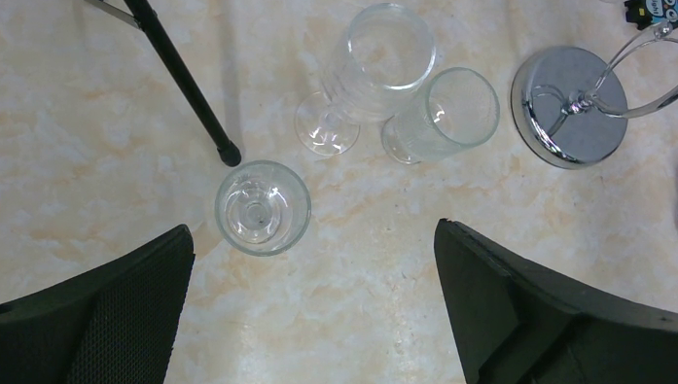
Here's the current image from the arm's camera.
### Give a pixel on a tumbler, and its distance along the optical axis in cm. (Use 'unknown' if it's out of view.)
(x=441, y=115), 34.1 cm

